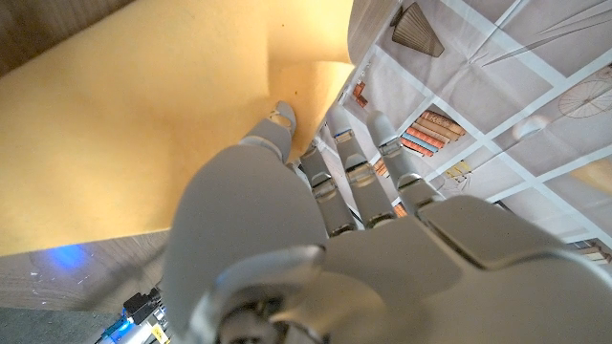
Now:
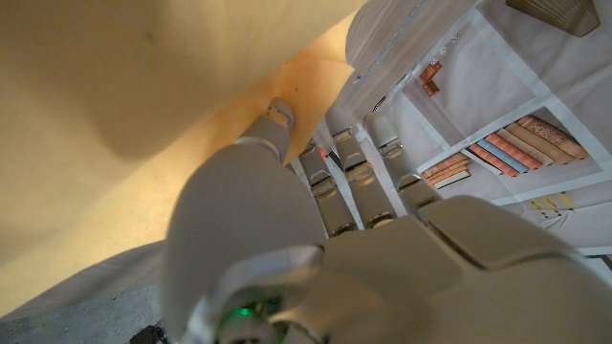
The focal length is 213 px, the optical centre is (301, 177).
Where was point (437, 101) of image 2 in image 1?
[368, 110]
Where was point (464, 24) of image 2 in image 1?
[371, 54]
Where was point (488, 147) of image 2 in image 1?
[409, 138]
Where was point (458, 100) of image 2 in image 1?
[381, 107]
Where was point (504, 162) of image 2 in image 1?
[422, 147]
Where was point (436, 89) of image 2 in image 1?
[365, 101]
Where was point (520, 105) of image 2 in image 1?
[419, 104]
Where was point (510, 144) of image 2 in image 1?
[422, 133]
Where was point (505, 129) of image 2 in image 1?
[416, 122]
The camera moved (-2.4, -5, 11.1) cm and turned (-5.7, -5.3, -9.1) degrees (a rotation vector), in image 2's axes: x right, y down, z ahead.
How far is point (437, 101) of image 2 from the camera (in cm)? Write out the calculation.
In image 1: (368, 110)
Lens distortion: small, but non-square pixels can throw off triangulation
Depth by eye ≈ 50.9 cm
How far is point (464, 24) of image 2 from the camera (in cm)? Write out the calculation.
In image 1: (371, 54)
Lens distortion: small, but non-square pixels can throw off triangulation
Depth by eye ≈ 40.9 cm
